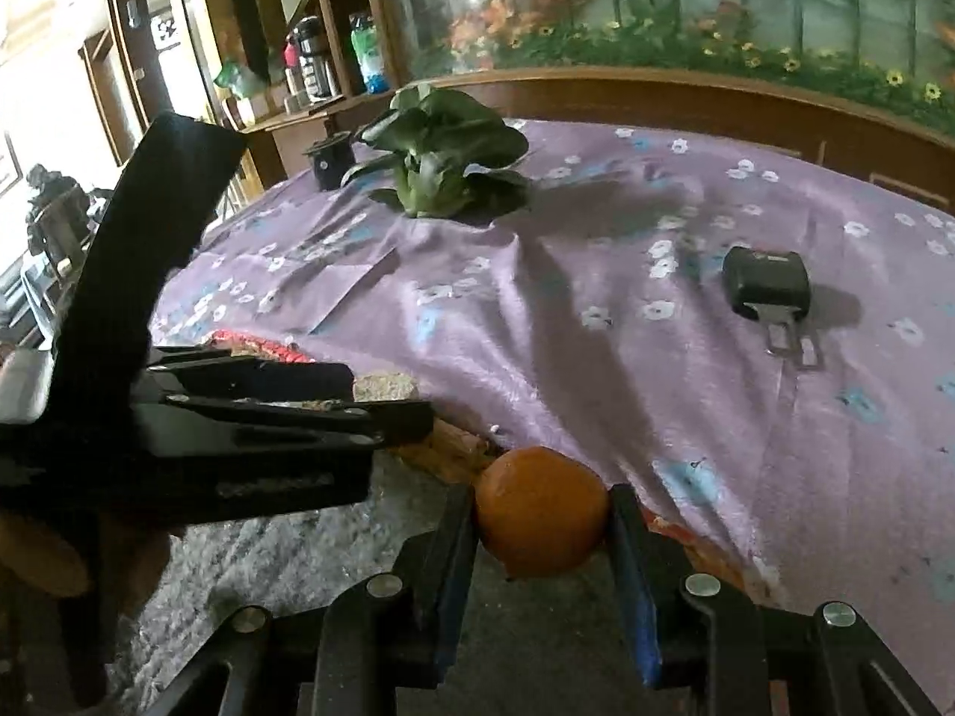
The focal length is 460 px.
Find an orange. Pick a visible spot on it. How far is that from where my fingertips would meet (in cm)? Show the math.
Where the fingertips would meet: pixel (538, 509), depth ~ 12.9 cm
Orange: pixel (539, 503), depth ~ 10.2 cm
Ahead = object depth - fingertip depth = 10.2 - 12.9 = -2.7 cm
Right of the fingertips ~ 0.0 cm
Down from the fingertips ~ -0.9 cm
Distance = sqrt(ahead**2 + right**2 + down**2) = sqrt((-2.7)**2 + 0.0**2 + (-0.9)**2) = 2.8 cm
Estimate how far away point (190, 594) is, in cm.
15.6
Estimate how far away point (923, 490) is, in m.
0.15
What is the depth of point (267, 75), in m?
1.51
